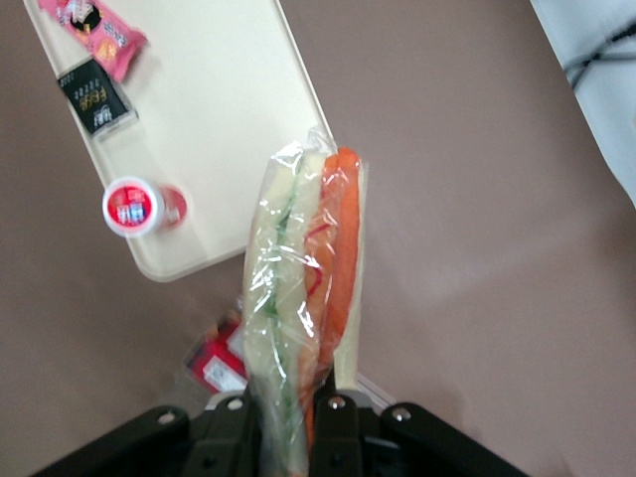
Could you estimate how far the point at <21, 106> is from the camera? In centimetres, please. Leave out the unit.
44.2
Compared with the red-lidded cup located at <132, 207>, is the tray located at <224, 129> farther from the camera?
Yes
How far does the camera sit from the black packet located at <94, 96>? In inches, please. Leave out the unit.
16.2
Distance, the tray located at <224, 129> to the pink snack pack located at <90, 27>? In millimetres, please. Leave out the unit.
167
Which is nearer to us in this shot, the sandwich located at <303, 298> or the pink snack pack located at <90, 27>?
sandwich
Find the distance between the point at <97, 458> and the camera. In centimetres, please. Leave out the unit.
8.7
